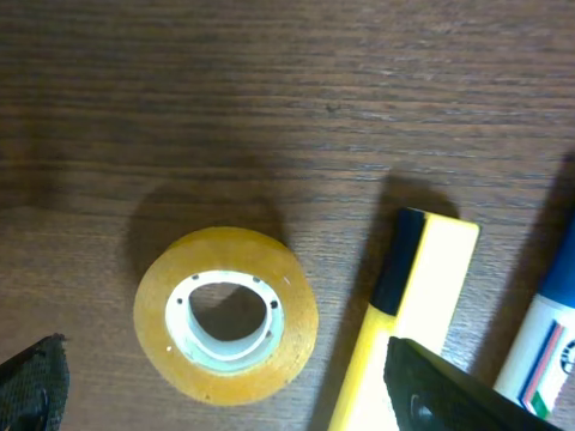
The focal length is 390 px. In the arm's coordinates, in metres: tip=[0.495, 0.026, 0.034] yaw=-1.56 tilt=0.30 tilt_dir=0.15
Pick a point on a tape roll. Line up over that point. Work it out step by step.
Tape roll: pixel (227, 372)
Spot straight below the gripper: (235, 297)
Offset right in the picture ≈ -0.002 m
Offset up in the picture ≈ -0.019 m
Picture right, in the arm's axes = (cos(yaw), sin(yaw)) = (cos(-1.56), sin(-1.56)) = (0.011, -1.000)
Picture up, in the arm's axes = (-sin(yaw), cos(yaw)) = (1.000, 0.011)
Move = offset right × picture right + offset up × picture up = -0.002 × (0.011, -1.000) + (-0.019) × (1.000, 0.011) = (-0.019, 0.002) m
Goal = tip + move = (0.495, 0.026) + (-0.019, 0.002) = (0.476, 0.028) m
Distance to move = √((-0.019)² + 0.002²) = 0.019 m
Lined up already (within 0.02 m)? 0.019 < 0.02, so yes
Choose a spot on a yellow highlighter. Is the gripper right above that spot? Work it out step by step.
Yellow highlighter: pixel (413, 301)
Spot straight below the gripper: (235, 297)
Offset right in the picture ≈ 0.054 m
Offset up in the picture ≈ 0.005 m
Picture right, in the arm's axes = (cos(yaw), sin(yaw)) = (cos(-1.56), sin(-1.56)) = (0.011, -1.000)
Picture up, in the arm's axes = (-sin(yaw), cos(yaw)) = (1.000, 0.011)
Move = offset right × picture right + offset up × picture up = 0.054 × (0.011, -1.000) + 0.005 × (1.000, 0.011) = (0.006, -0.054) m
Goal = tip + move = (0.495, 0.026) + (0.006, -0.054) = (0.501, -0.028) m
Distance to move = √(0.006² + (-0.054)²) = 0.054 m
Lined up (within 0.02 m)? 0.054 ≥ 0.02, so no
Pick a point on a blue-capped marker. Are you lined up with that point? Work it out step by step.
Blue-capped marker: pixel (570, 298)
Spot straight below the gripper: (235, 297)
Offset right in the picture ≈ 0.102 m
Offset up in the picture ≈ 0.007 m
Picture right, in the arm's axes = (cos(yaw), sin(yaw)) = (cos(-1.56), sin(-1.56)) = (0.011, -1.000)
Picture up, in the arm's axes = (-sin(yaw), cos(yaw)) = (1.000, 0.011)
Move = offset right × picture right + offset up × picture up = 0.102 × (0.011, -1.000) + 0.007 × (1.000, 0.011) = (0.008, -0.102) m
Goal = tip + move = (0.495, 0.026) + (0.008, -0.102) = (0.503, -0.076) m
Distance to move = √(0.008² + (-0.102)²) = 0.102 m
Lined up (within 0.02 m)? 0.102 ≥ 0.02, so no
